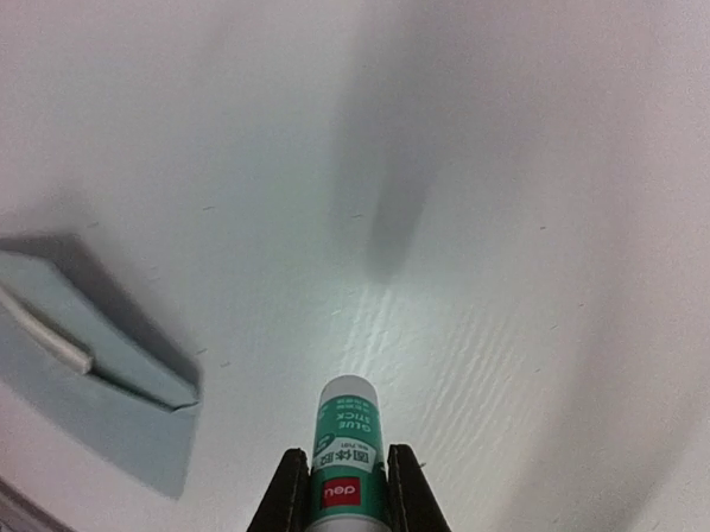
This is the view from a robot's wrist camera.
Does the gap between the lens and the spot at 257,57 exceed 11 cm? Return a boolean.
true
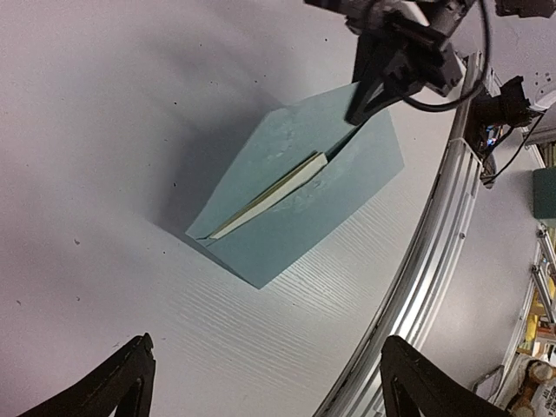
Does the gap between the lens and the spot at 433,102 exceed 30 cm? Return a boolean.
true
